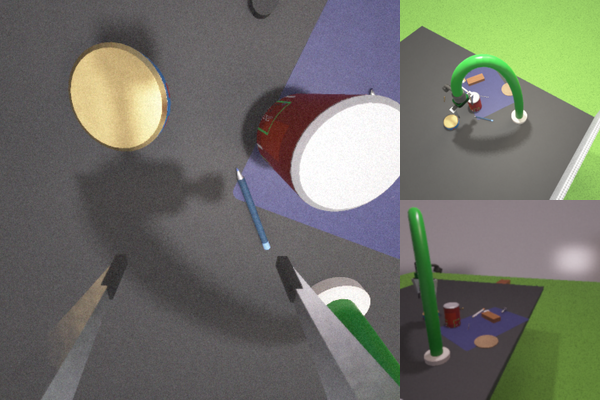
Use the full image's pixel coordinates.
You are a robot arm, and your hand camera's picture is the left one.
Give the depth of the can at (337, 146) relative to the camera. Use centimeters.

The depth is 14.2cm.

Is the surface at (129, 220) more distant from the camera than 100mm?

Yes

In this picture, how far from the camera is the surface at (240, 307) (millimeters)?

It's roughly 356mm from the lens.

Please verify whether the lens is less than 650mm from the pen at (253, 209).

Yes

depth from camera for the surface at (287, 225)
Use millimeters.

It's 292mm away.

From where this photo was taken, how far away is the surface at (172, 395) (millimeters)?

470mm or so.

